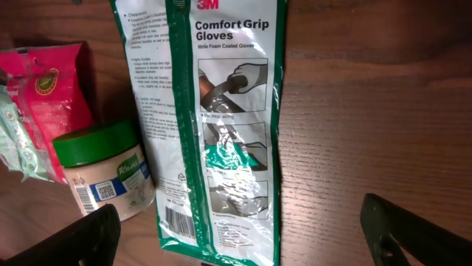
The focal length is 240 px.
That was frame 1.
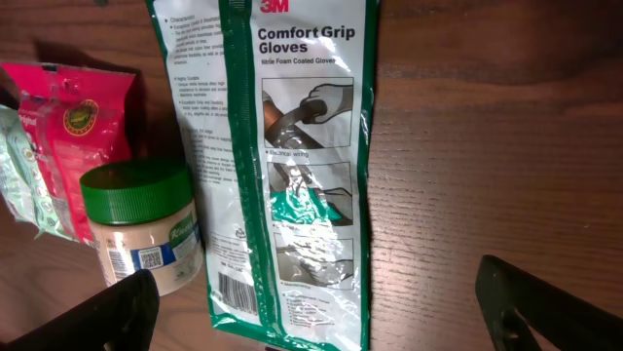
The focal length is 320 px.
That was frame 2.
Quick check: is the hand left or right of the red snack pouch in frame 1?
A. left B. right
B
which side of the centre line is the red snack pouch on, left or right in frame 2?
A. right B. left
B
